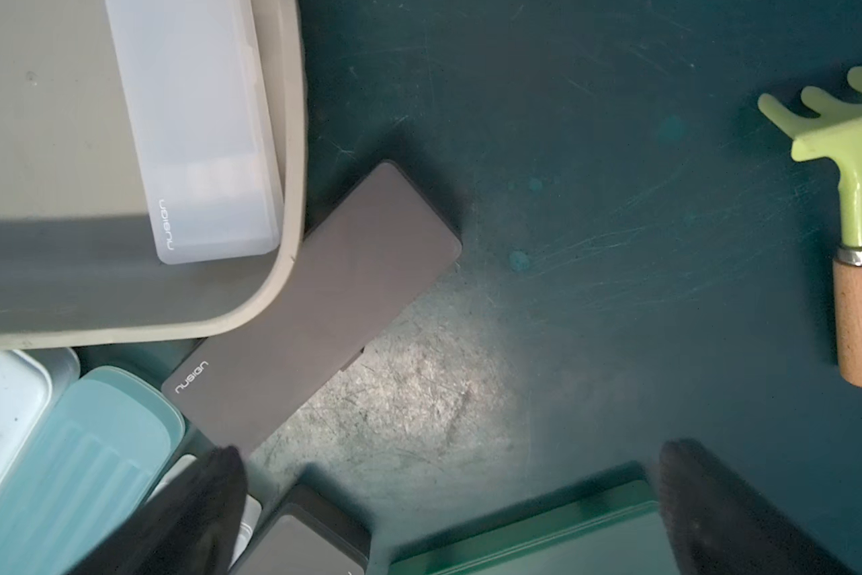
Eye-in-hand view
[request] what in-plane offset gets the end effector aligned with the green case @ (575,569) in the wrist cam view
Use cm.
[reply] Right: 8.8 centimetres, then down: 23.7 centimetres
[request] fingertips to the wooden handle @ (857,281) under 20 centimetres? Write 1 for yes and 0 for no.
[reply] 0
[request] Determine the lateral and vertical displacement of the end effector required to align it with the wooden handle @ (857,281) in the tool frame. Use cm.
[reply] Right: 24.2 centimetres, then down: 5.7 centimetres
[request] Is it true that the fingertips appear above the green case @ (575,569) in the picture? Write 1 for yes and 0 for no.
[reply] 1
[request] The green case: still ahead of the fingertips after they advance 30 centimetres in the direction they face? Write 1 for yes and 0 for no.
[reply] 0
